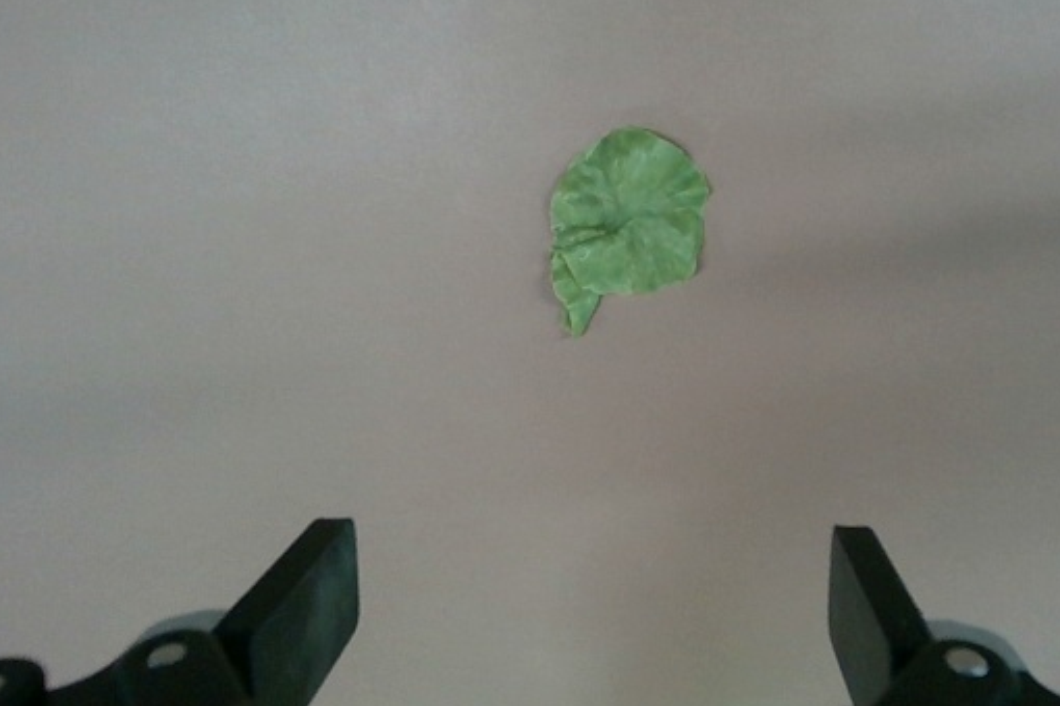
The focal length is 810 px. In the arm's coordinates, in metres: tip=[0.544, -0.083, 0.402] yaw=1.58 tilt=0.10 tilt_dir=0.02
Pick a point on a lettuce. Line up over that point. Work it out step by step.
Lettuce: pixel (630, 225)
Spot straight below the gripper: (630, 249)
Gap right in the picture ≈ 0.001 m
Gap up in the picture ≈ 0.016 m
Picture right, in the arm's axes = (cos(yaw), sin(yaw)) = (cos(1.58), sin(1.58)) = (-0.009, 1.000)
Picture up, in the arm's axes = (-sin(yaw), cos(yaw)) = (-1.000, -0.009)
Move = gap right × picture right + gap up × picture up = 0.001 × (-0.009, 1.000) + 0.016 × (-1.000, -0.009) = (-0.016, 0.001) m
Goal = tip + move = (0.544, -0.083) + (-0.016, 0.001) = (0.528, -0.082) m
Length of the move = √((-0.016)² + 0.001²) = 0.016 m
Lined up before the move (within 0.02 m)? 0.016 < 0.02, so yes
